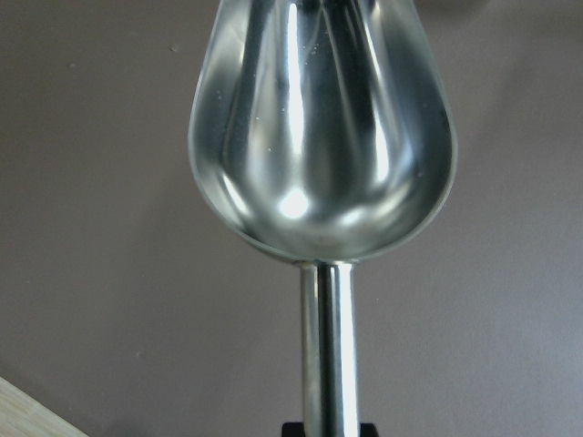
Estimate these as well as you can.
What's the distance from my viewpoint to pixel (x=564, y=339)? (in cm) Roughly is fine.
31 centimeters.
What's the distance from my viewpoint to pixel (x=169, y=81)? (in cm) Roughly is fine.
32 centimeters.
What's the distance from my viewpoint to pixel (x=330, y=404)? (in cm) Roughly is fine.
12 centimeters.
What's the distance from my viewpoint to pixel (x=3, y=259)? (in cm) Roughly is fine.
30 centimeters.
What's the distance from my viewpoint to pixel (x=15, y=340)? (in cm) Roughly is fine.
30 centimeters.
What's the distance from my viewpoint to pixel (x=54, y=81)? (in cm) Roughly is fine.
32 centimeters.
